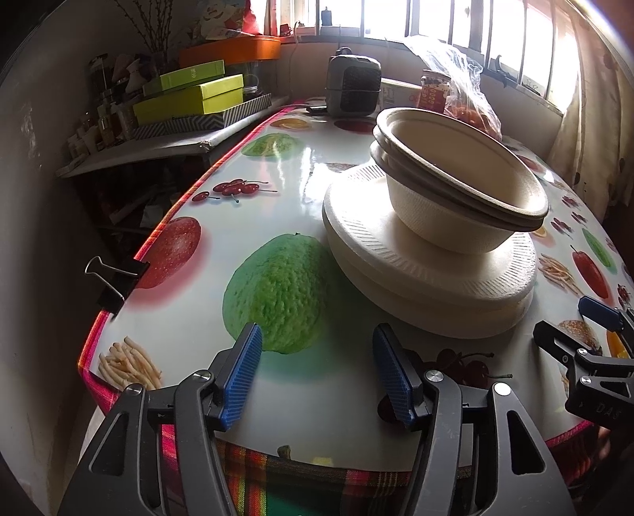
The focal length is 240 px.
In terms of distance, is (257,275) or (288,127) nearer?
(257,275)

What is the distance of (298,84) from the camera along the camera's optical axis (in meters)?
0.63

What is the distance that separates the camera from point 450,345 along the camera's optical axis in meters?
0.12

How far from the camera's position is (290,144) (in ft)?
1.00

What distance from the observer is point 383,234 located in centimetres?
15.2

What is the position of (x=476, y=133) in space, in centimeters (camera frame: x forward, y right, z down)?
(15.4, 14.0, -11.6)

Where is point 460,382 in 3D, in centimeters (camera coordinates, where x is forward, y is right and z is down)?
(10.4, 7.9, 6.3)

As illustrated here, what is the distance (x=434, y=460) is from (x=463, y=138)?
22.2cm

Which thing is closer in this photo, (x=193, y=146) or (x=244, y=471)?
(x=244, y=471)

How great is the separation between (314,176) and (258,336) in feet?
0.59

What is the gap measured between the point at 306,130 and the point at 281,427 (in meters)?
0.39

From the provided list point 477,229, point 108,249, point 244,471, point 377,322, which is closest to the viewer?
point 244,471

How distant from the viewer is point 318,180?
0.776 ft

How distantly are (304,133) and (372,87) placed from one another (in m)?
0.20

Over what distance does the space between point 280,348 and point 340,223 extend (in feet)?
0.26

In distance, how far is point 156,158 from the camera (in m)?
0.38

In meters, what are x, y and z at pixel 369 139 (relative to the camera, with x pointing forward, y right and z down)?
(0.332, 0.082, -0.195)

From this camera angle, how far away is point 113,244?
74.7 cm

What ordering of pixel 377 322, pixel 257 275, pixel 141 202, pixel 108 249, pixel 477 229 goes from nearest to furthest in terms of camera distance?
pixel 477 229 → pixel 377 322 → pixel 257 275 → pixel 141 202 → pixel 108 249

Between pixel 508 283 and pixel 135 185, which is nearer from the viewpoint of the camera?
pixel 508 283

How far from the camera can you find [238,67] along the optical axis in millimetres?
471

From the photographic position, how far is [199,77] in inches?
13.78

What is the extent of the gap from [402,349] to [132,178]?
100.5 centimetres
